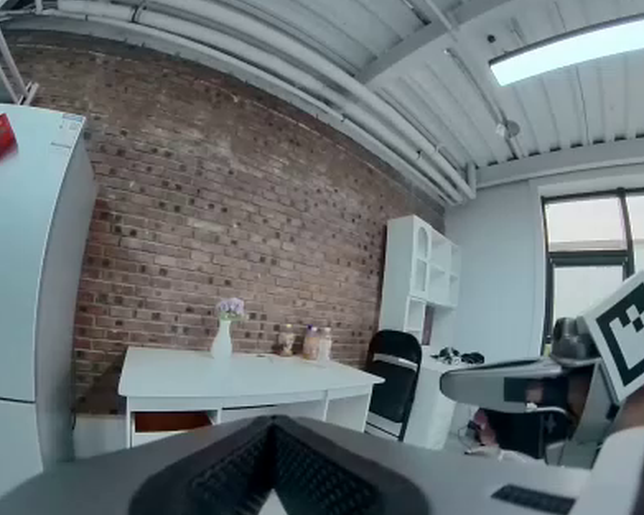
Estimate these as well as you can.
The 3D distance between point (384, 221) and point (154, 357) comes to 2.12 m.
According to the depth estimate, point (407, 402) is 1.55 m from the camera.
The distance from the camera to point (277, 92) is 1.71 m.
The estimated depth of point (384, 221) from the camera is 2.35 m.
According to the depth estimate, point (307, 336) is 1.53 m from the camera.
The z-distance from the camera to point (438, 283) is 2.33 m.
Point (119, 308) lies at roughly 0.95 m from the camera.
